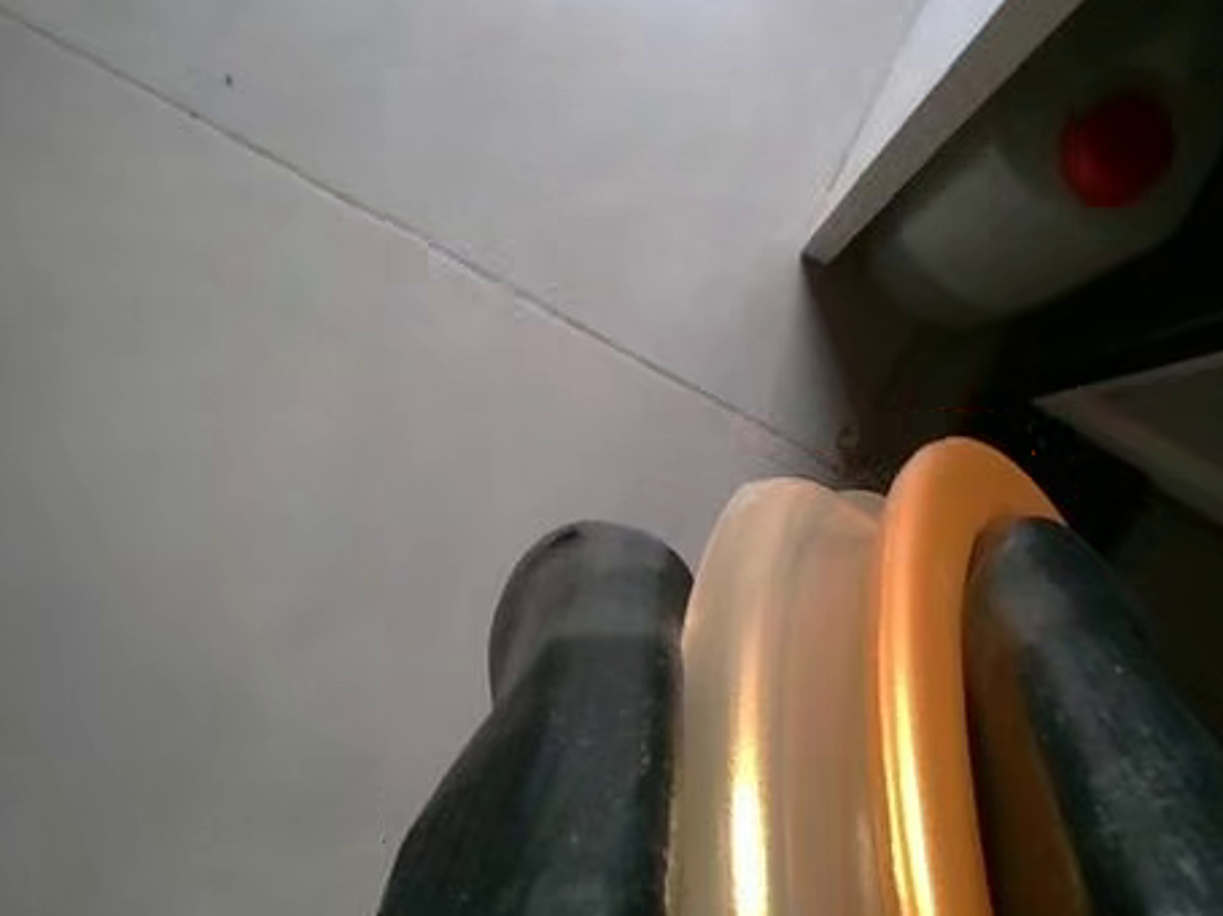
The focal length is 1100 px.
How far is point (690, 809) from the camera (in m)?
0.069
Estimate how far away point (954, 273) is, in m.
0.555
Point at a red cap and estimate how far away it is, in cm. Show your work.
Position in the image: (1068, 165)
Edges: (1116, 92), (1116, 206)
Span in the image = 206 - 92 = 114 px
True span: about 4.1 cm
Depth = focal length * true span / span in the image = 1100 * 4.1 / 114 = 39.6 cm
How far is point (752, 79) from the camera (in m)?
0.638
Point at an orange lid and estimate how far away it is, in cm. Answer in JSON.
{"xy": [936, 812], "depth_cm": 6.7}
